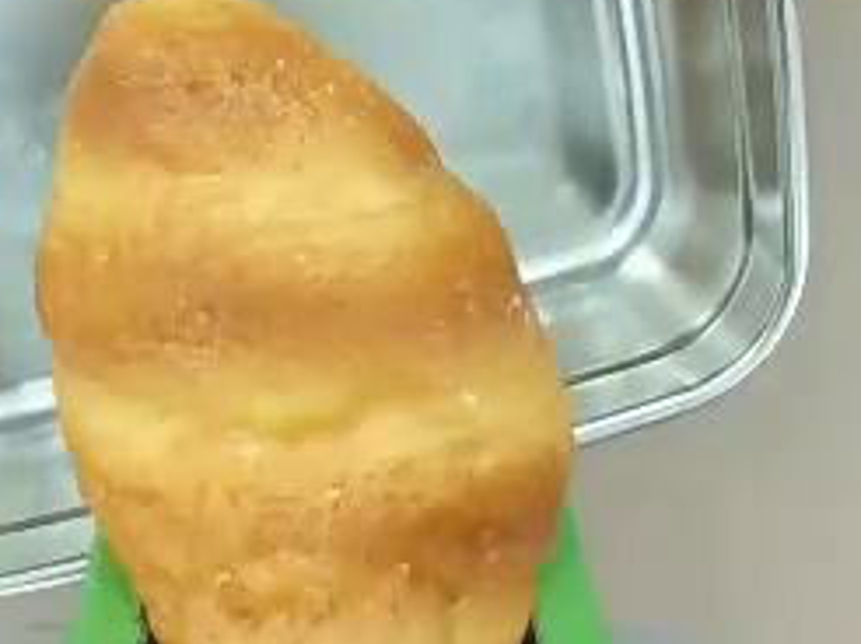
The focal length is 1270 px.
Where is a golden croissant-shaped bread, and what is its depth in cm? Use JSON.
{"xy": [306, 365], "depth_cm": 11.0}
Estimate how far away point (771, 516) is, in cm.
31.2
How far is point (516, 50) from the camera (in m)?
0.26
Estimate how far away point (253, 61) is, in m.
0.12
